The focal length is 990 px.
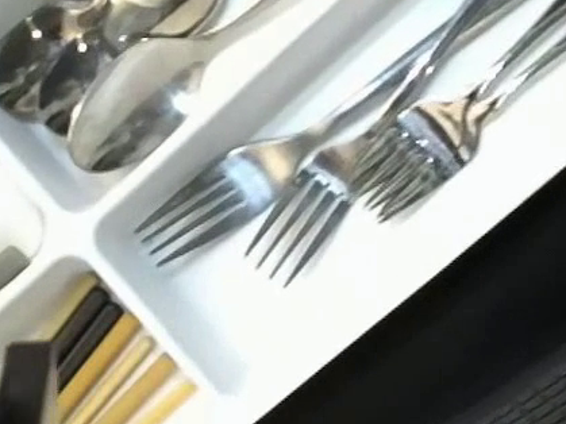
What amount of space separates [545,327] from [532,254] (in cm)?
2.9

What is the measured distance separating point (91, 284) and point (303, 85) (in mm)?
117

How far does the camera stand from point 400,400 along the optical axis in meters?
0.409

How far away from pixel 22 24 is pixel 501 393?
0.783 ft

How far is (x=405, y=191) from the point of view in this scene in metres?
0.398

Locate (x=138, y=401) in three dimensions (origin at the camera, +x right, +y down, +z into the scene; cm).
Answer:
(-6.0, 7.9, 40.4)

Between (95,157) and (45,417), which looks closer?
(45,417)

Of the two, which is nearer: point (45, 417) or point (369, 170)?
point (45, 417)

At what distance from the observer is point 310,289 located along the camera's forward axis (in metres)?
0.396

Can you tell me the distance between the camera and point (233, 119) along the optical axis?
0.386 m

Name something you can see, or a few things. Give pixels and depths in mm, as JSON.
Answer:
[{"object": "chopsticks", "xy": [126, 396], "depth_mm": 403}]

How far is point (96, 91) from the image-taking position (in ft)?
1.255

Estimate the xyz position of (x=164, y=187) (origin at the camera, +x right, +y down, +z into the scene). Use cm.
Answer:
(-4.7, -1.0, 38.6)

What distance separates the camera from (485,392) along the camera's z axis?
0.406 m

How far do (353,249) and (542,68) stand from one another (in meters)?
0.099

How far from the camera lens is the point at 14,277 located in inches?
15.37

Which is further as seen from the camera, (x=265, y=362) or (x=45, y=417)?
(x=265, y=362)

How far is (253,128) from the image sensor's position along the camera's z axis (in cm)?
40.0
